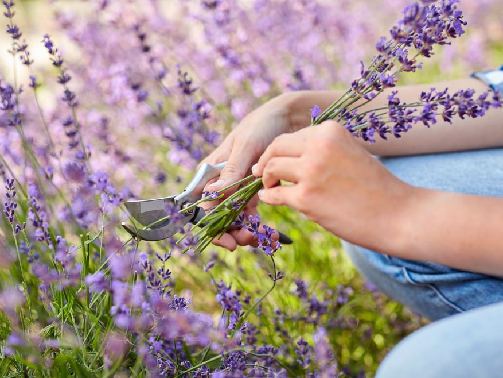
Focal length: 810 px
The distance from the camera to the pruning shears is 875 millimetres.
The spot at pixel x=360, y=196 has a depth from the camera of 760 millimetres.
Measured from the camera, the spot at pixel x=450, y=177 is 987 millimetres away.
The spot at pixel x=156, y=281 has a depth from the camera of 819 millimetres.
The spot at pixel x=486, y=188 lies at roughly 958 millimetres from the camera.
